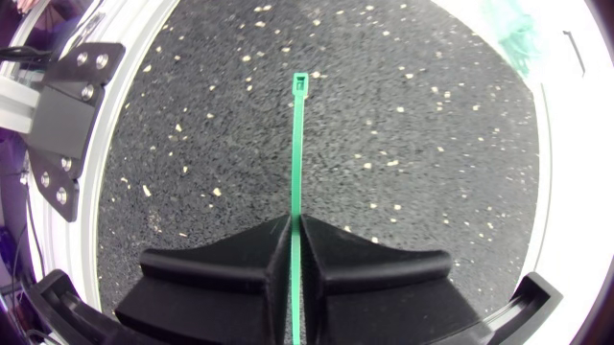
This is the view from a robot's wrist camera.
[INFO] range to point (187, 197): 143 millimeters
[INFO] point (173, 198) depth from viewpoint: 141 millimeters
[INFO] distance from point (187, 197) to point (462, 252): 263 millimeters
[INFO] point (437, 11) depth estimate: 194 millimeters
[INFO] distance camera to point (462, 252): 165 millimeters
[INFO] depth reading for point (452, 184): 169 millimeters
